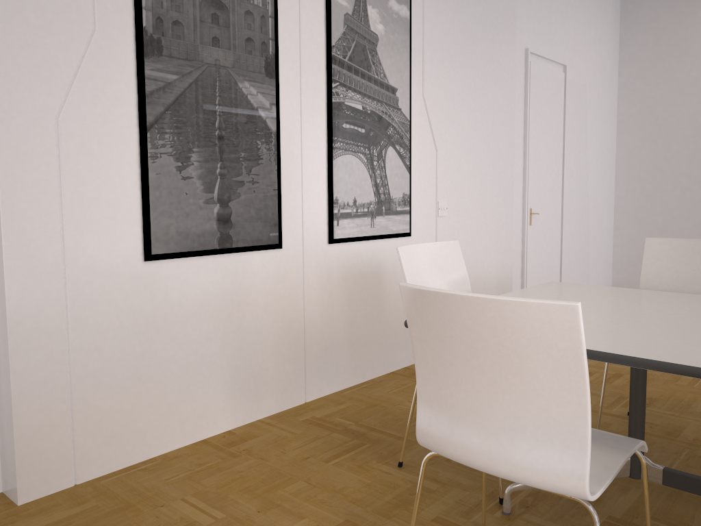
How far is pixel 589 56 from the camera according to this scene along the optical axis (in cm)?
658

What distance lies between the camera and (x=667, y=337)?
182 cm

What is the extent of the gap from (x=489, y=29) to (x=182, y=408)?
3.56 m

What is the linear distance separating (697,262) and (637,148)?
15.6 ft

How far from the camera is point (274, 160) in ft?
10.2

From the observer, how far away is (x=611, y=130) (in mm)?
7199

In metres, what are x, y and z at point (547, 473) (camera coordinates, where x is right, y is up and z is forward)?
(0.46, -0.52, 1.40)

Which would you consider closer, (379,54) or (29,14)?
(29,14)

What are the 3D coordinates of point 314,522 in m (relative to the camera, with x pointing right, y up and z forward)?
(-0.13, -0.96, 2.15)

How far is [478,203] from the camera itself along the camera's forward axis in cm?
468

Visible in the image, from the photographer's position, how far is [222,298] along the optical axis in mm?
2933

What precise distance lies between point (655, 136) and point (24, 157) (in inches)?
268

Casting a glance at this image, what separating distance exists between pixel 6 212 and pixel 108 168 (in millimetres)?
427

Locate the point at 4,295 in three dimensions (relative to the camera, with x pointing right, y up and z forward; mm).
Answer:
(-1265, -165, 2218)

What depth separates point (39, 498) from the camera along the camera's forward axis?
2339 millimetres

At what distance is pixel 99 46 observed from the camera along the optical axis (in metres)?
2.42

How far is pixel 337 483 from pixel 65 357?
1.19 m

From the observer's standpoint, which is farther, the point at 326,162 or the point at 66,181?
the point at 326,162

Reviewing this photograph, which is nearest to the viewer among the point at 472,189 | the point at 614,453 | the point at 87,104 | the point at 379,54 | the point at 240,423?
the point at 614,453

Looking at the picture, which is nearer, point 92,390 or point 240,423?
point 92,390

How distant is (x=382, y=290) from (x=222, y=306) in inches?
48.5

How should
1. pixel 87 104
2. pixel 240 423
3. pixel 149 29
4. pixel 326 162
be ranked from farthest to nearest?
1. pixel 326 162
2. pixel 240 423
3. pixel 149 29
4. pixel 87 104

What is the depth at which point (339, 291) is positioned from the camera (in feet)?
11.7
